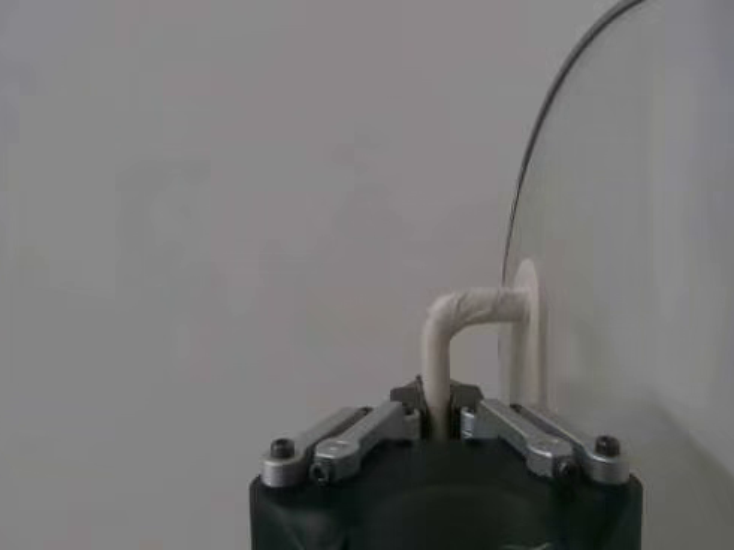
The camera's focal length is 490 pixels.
<question>How far does the camera sit from the point at (271, 51)?</question>
<answer>21.7 inches</answer>
<question>At what distance from the camera does the point at (151, 458) appear?</question>
<answer>25.5 inches</answer>
<question>Work out how far the point at (59, 97) is from the camera's viewpoint.</question>
<answer>23.1 inches</answer>
